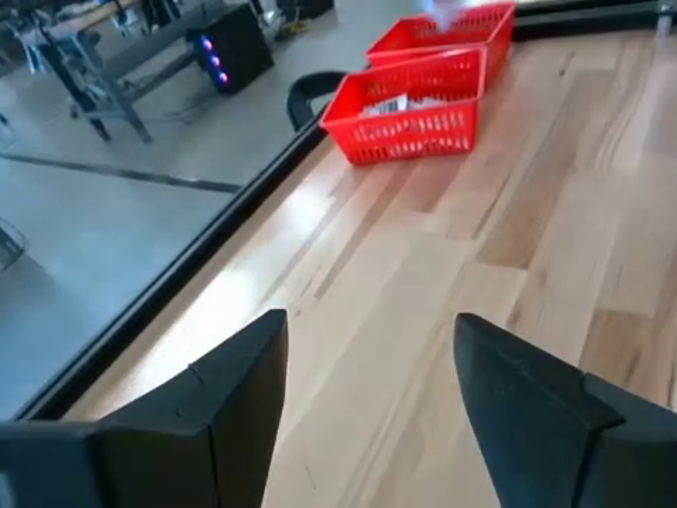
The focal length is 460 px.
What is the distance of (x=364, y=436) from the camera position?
25.9cm

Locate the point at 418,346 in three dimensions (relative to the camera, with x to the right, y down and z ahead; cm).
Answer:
(5.1, 5.9, 29.2)

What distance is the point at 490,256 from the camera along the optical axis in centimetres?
32.8

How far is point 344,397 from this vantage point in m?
0.282

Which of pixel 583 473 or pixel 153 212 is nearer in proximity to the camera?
pixel 583 473

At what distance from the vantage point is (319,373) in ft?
0.988

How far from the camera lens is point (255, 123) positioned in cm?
291.6

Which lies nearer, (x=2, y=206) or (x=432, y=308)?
(x=432, y=308)

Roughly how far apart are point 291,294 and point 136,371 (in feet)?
0.446

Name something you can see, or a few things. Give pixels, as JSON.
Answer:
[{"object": "baskets", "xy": [411, 106]}]

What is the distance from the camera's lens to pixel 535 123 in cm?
43.5

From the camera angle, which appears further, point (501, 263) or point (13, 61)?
point (13, 61)

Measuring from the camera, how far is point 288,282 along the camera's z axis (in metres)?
0.375

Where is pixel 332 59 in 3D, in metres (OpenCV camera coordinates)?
(-0.046, -1.400, 3.309)

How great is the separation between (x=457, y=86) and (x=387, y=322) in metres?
0.310

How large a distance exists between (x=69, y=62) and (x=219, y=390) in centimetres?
435.8

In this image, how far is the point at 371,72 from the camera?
1.658 ft

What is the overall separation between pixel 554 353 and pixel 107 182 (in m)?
3.167
